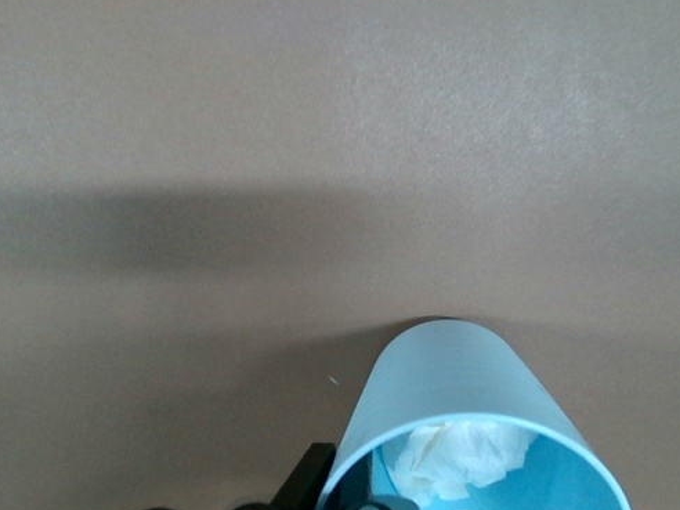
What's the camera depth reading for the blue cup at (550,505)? roughly 159 mm
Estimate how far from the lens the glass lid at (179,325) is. glass lid not found
